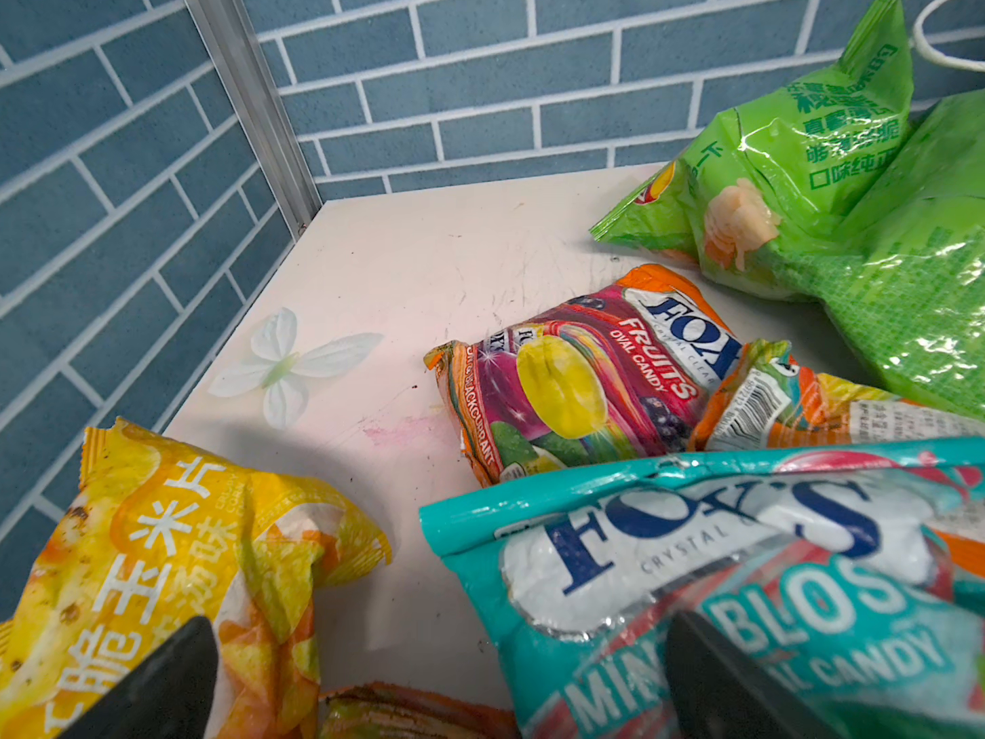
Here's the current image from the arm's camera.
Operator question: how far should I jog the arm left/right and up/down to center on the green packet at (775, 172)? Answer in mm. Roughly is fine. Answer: right: 156, up: 66
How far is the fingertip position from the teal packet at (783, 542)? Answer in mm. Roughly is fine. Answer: 69
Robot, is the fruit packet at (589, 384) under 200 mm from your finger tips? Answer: Yes
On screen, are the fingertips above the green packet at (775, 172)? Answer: No
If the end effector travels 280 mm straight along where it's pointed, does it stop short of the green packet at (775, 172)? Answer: No
